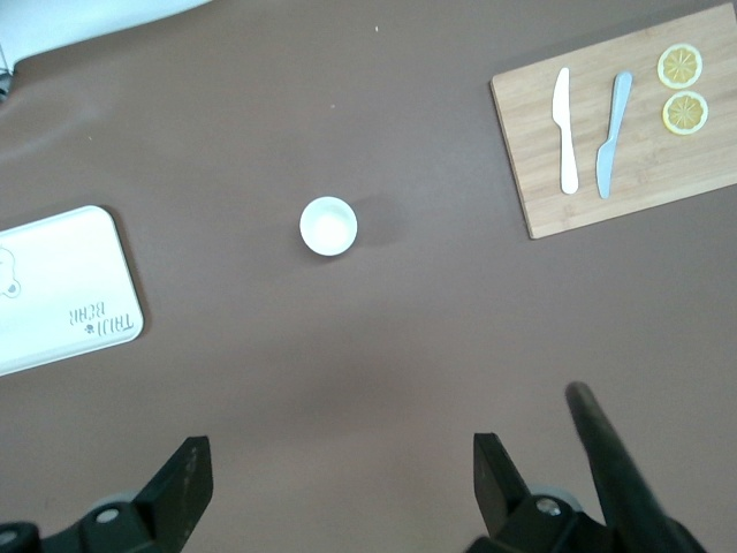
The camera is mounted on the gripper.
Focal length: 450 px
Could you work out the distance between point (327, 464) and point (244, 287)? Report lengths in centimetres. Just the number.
30.8
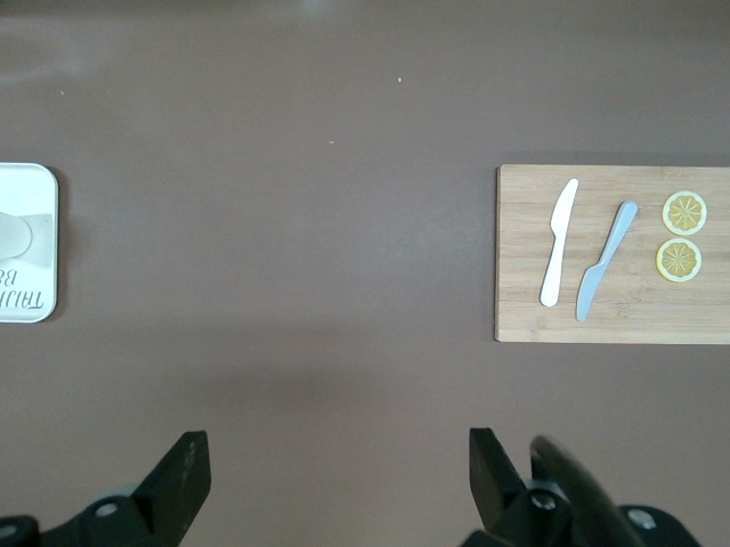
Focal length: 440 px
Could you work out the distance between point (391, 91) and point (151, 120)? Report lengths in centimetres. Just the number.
33.4
